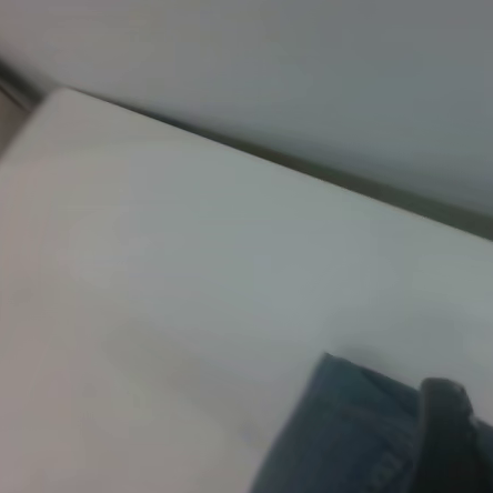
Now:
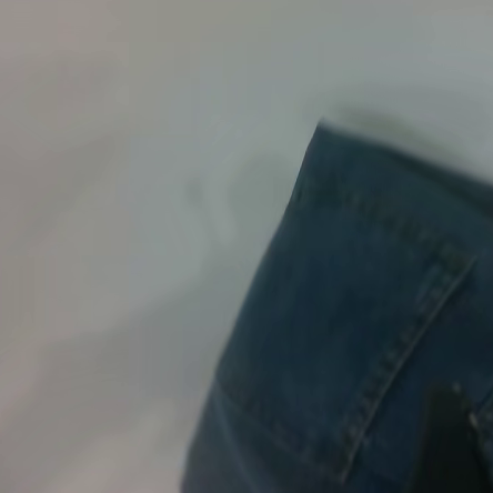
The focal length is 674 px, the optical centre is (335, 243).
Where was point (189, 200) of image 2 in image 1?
[226, 418]
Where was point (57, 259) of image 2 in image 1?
[113, 462]
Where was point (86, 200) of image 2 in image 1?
[143, 414]
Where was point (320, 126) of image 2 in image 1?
[331, 365]
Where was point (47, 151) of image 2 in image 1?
[117, 373]
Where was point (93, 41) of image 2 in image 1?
[166, 291]
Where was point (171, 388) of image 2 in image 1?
out of view
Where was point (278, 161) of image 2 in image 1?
[297, 391]
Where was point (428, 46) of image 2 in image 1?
[412, 312]
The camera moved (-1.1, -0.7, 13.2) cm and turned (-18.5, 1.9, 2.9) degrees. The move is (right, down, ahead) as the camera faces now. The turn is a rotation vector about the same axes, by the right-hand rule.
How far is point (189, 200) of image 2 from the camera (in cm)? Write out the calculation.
Same point in image 1: (226, 418)
Lens distortion: small
Without the rotation = (226, 418) rotated by (18.5, -1.9, -2.9) degrees = (210, 203)
Shift in x = 210 - 189 = 21 px
Pixels from centre = 210 - 335 = -125 px
Depth = (focal length * move right - pixels from centre * move ahead) / shift = (674 * (-1.1) - (-125) * 13.2) / 21 = (-741.4 - (-1650)) / 21 = 908.6 / 21 = 43.3 cm
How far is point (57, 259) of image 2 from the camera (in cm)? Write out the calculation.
Same point in image 1: (113, 462)
Lens distortion: small
Without the rotation = (113, 462) rotated by (18.5, -1.9, -2.9) degrees = (106, 249)
Shift in x = 106 - 57 = 49 px
Pixels from centre = 106 - 335 = -229 px
Depth = (focal length * move right - pixels from centre * move ahead) / shift = (674 * (-1.1) - (-229) * 13.2) / 49 = (-741.4 - (-3022.8)) / 49 = 2281.4 / 49 = 46.6 cm
